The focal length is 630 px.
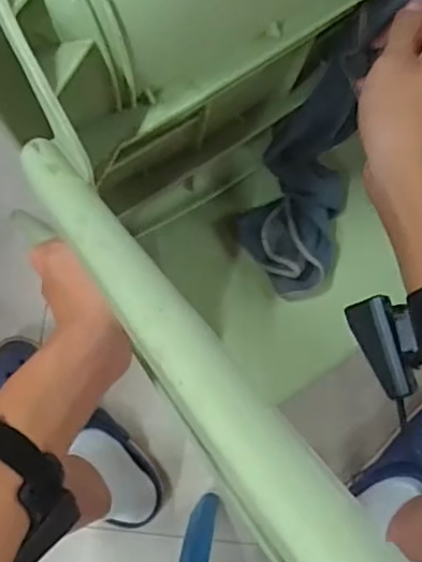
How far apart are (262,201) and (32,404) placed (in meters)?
0.321

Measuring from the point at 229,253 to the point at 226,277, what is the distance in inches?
0.89

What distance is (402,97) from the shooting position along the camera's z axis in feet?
1.323

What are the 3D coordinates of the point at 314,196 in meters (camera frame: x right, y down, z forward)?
(0.093, -0.075, 0.574)

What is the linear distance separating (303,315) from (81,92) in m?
0.291

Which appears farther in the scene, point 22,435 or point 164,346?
point 22,435

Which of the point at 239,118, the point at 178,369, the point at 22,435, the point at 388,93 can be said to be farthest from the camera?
the point at 239,118

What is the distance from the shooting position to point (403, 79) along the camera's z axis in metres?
0.404

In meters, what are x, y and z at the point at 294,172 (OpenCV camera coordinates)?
(0.076, -0.097, 0.575)

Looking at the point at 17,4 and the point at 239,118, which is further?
the point at 239,118

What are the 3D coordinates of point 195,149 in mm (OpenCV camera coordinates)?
(-12, -102, 502)

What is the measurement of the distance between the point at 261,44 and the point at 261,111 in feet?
0.418

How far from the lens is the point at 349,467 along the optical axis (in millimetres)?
879

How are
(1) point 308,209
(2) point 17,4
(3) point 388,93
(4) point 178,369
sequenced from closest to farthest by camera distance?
(4) point 178,369, (2) point 17,4, (3) point 388,93, (1) point 308,209

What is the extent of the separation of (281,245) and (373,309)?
16.3 centimetres

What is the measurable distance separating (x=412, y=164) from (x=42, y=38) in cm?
22.6

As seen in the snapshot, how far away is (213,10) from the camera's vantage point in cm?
44.0

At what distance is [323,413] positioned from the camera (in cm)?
86.6

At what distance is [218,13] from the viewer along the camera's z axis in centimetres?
44.1

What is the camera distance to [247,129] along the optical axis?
533 mm

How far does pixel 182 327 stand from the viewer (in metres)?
0.228

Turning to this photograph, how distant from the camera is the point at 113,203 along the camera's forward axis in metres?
0.502

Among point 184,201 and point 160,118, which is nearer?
point 160,118
